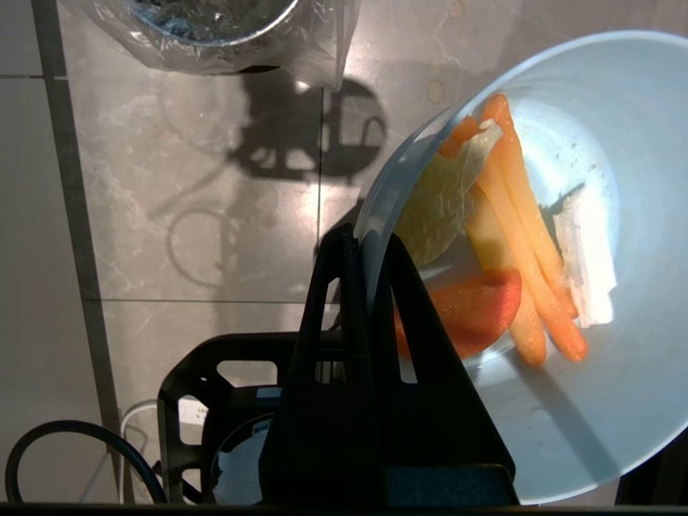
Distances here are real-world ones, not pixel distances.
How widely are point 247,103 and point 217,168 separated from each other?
107 mm

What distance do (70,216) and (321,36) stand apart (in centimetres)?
51.3

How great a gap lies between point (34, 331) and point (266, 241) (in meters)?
0.351

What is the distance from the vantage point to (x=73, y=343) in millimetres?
649

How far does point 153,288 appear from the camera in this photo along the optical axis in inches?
30.47

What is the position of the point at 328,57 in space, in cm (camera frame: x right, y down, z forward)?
(-1.6, -20.0, 46.8)

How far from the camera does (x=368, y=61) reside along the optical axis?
679mm

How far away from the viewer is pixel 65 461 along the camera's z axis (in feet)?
2.066

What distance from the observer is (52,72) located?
0.638 metres

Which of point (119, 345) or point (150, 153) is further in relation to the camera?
point (119, 345)

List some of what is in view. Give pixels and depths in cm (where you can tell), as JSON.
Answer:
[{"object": "grey tiled floor", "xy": [185, 215], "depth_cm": 73.4}, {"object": "scraps", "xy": [507, 236]}, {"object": "trash bin", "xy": [219, 29], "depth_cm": 42.0}, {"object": "dish", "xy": [643, 287], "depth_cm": 20.7}]

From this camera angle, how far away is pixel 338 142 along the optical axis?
2.344 ft

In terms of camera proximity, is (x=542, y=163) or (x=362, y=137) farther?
(x=362, y=137)

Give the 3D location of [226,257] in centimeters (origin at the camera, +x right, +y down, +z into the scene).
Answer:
(-19.7, 0.0, 76.5)

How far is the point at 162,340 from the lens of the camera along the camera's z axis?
810 mm

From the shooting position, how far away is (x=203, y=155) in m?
0.703
